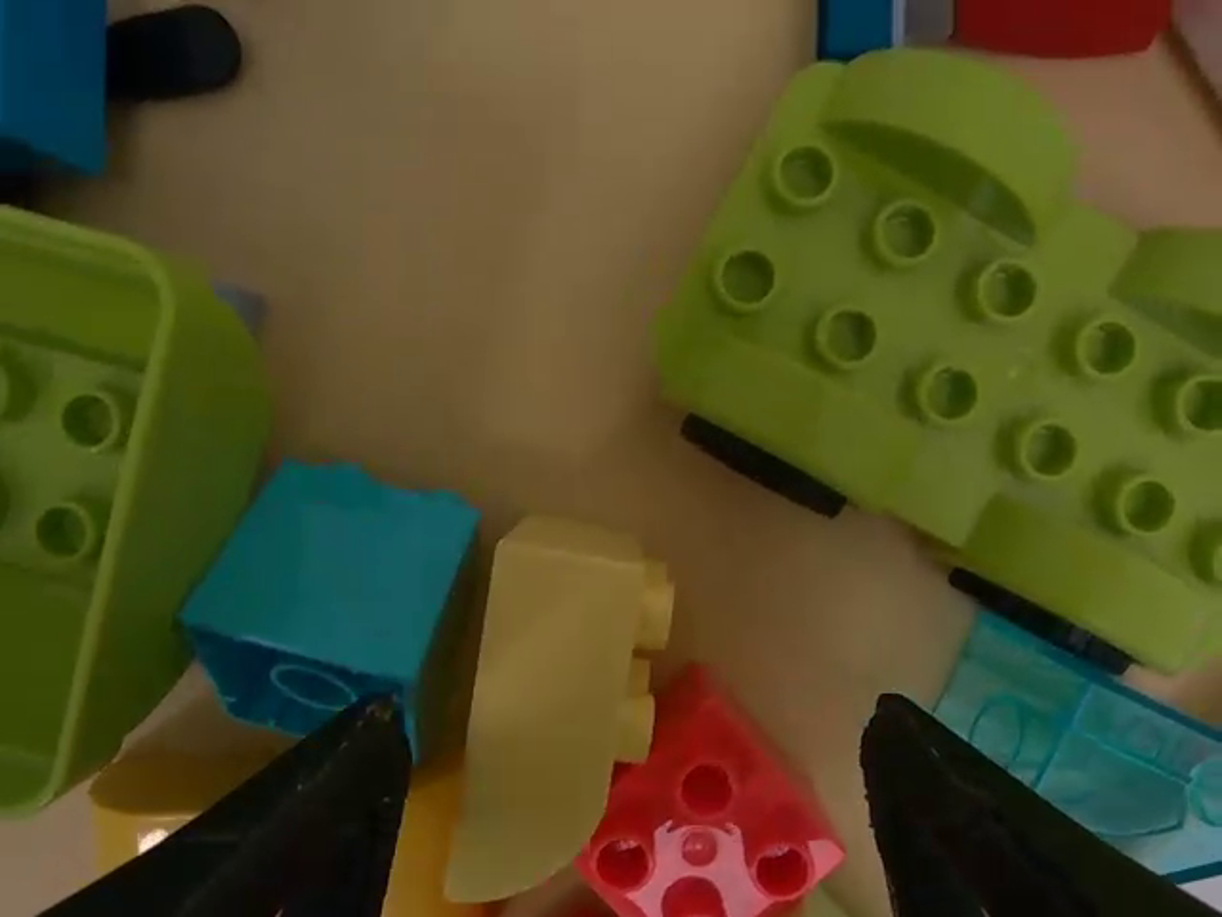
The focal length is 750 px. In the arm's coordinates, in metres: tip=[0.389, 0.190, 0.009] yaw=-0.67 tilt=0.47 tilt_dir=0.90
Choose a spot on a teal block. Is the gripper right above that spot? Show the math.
Teal block: at (333, 583)
Where the gripper would land: (631, 727)
Gap right in the picture ~ -0.043 m
Gap up in the picture ~ 0.018 m
Picture right, in the arm's axes = (cos(yaw), sin(yaw)) = (cos(-0.67), sin(-0.67)) = (0.784, -0.621)
Picture up, in the arm's axes = (-sin(yaw), cos(yaw)) = (0.621, 0.784)
Move = gap right * picture right + gap up * picture up = -0.043 * (0.784, -0.621) + 0.018 * (0.621, 0.784) = (-0.023, 0.041) m
New position = tip + move = (0.389, 0.190) + (-0.023, 0.041) = (0.366, 0.231) m
Length of the move = sqrt((-0.023)**2 + 0.041**2) = 0.047 m
Lined up (within 0.02 m)? 0.047 >= 0.02, so no
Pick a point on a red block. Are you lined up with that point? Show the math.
Red block: at (709, 812)
Where the gripper would land: (631, 727)
Gap right in the picture ~ 0.011 m
Gap up in the picture ~ -0.016 m
Picture right, in the arm's axes = (cos(yaw), sin(yaw)) = (cos(-0.67), sin(-0.67)) = (0.784, -0.621)
Picture up, in the arm's axes = (-sin(yaw), cos(yaw)) = (0.621, 0.784)
Move = gap right * picture right + gap up * picture up = 0.011 * (0.784, -0.621) + (-0.016) * (0.621, 0.784) = (-0.001, -0.019) m
New position = tip + move = (0.389, 0.190) + (-0.001, -0.019) = (0.388, 0.171) m
Length of the move = sqrt((-0.001)**2 + (-0.019)**2) = 0.019 m
Lined up (within 0.02 m)? 0.019 < 0.02, so yes
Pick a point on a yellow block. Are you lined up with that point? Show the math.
Yellow block: at (545, 705)
Where the gripper would land: (631, 727)
Gap right in the picture ~ -0.012 m
Gap up in the picture ~ 0.003 m
Picture right, in the arm's axes = (cos(yaw), sin(yaw)) = (cos(-0.67), sin(-0.67)) = (0.784, -0.621)
Picture up, in the arm's axes = (-sin(yaw), cos(yaw)) = (0.621, 0.784)
Move = gap right * picture right + gap up * picture up = -0.012 * (0.784, -0.621) + 0.003 * (0.621, 0.784) = (-0.008, 0.010) m
New position = tip + move = (0.389, 0.190) + (-0.008, 0.010) = (0.381, 0.200) m
Length of the move = sqrt((-0.008)**2 + 0.010**2) = 0.013 m
Lined up (within 0.02 m)? 0.013 < 0.02, so yes
